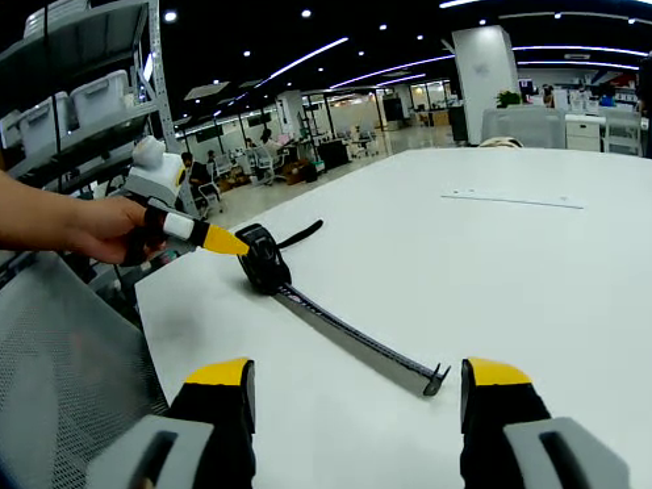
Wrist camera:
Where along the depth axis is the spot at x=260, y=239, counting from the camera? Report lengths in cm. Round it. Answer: 36
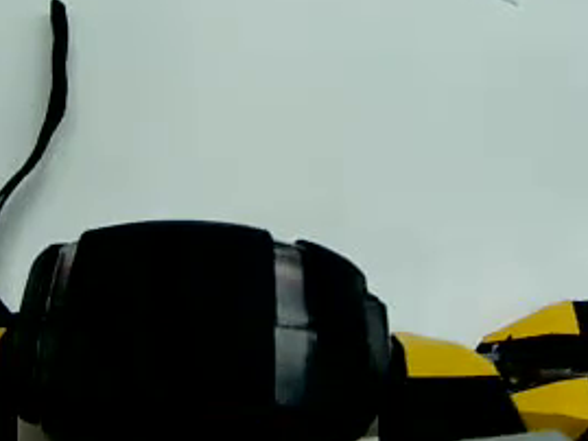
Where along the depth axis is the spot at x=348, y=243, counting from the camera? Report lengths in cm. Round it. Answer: 20
